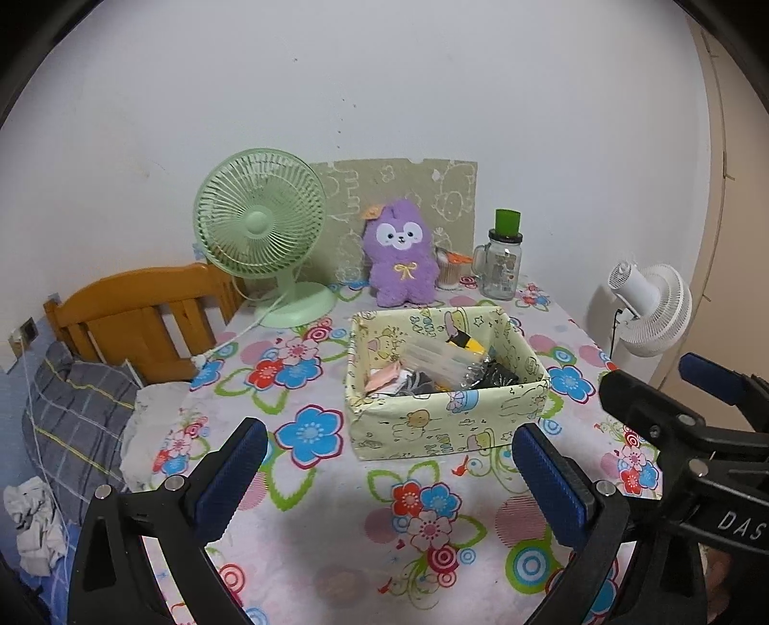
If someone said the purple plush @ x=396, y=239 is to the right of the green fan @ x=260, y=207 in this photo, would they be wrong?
no
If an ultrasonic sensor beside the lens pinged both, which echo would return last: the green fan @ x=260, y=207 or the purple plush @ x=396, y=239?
the purple plush
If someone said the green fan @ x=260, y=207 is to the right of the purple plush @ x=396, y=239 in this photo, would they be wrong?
yes
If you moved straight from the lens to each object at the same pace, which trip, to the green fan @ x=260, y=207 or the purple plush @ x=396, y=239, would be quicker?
the green fan
